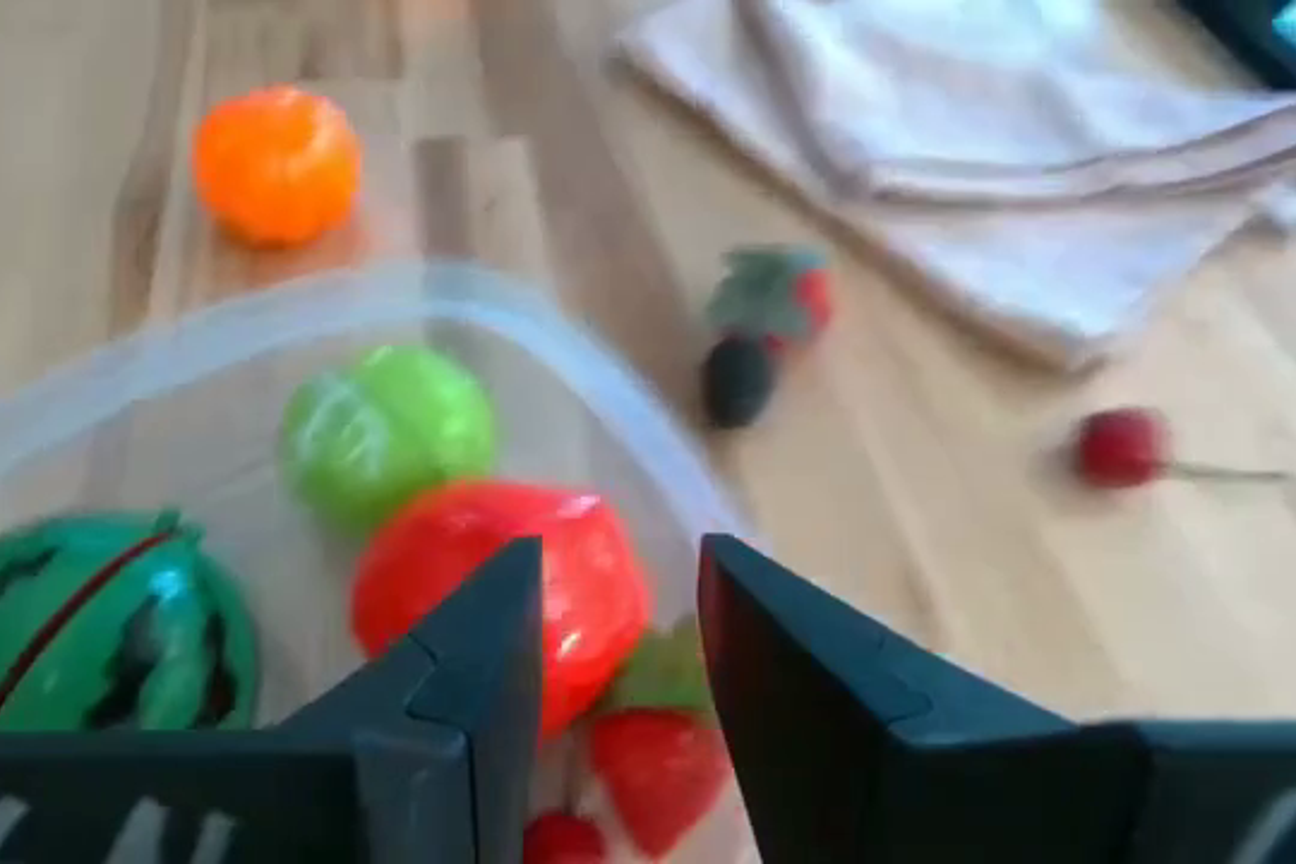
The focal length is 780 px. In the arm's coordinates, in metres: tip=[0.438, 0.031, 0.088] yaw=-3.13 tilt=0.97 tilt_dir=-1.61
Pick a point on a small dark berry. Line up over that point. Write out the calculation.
Small dark berry: pixel (738, 368)
Spot straight below the gripper: (601, 666)
Gap right in the image: about 0.046 m
Gap up in the image: about 0.099 m
Image right, in the arm's axes = (cos(yaw), sin(yaw)) = (cos(-3.13), sin(-3.13)) = (-1.000, -0.012)
Image up, in the arm's axes = (-sin(yaw), cos(yaw)) = (0.012, -1.000)
Move = gap right * image right + gap up * image up = 0.046 * (-1.000, -0.012) + 0.099 * (0.012, -1.000) = (-0.045, -0.100) m
New position = tip + move = (0.438, 0.031) + (-0.045, -0.100) = (0.393, -0.069) m
Length of the move = sqrt((-0.045)^2 + (-0.100)^2) = 0.110 m
Already lined up (within 0.02 m)? 0.110 >= 0.02, so no
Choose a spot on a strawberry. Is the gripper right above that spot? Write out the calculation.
Strawberry: pixel (656, 752)
Spot straight below the gripper: (601, 666)
Gap right in the image: about 0.013 m
Gap up in the image: about -0.011 m
Image right, in the arm's axes = (cos(yaw), sin(yaw)) = (cos(-3.13), sin(-3.13)) = (-1.000, -0.012)
Image up, in the arm's axes = (-sin(yaw), cos(yaw)) = (0.012, -1.000)
Move = gap right * image right + gap up * image up = 0.013 * (-1.000, -0.012) + (-0.011) * (0.012, -1.000) = (-0.013, 0.011) m
New position = tip + move = (0.438, 0.031) + (-0.013, 0.011) = (0.425, 0.042) m
Length of the move = sqrt((-0.013)^2 + 0.011^2) = 0.017 m
Lined up (within 0.02 m)? 0.017 < 0.02, so yes
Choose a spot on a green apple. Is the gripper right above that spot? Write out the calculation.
Green apple: pixel (390, 418)
Spot straight below the gripper: (601, 666)
Gap right in the image: about -0.045 m
Gap up in the image: about 0.056 m
Image right, in the arm's axes = (cos(yaw), sin(yaw)) = (cos(-3.13), sin(-3.13)) = (-1.000, -0.012)
Image up, in the arm's axes = (-sin(yaw), cos(yaw)) = (0.012, -1.000)
Move = gap right * image right + gap up * image up = -0.045 * (-1.000, -0.012) + 0.056 * (0.012, -1.000) = (0.046, -0.055) m
New position = tip + move = (0.438, 0.031) + (0.046, -0.055) = (0.484, -0.024) m
Length of the move = sqrt(0.046^2 + (-0.055)^2) = 0.072 m
Lined up (within 0.02 m)? 0.072 >= 0.02, so no
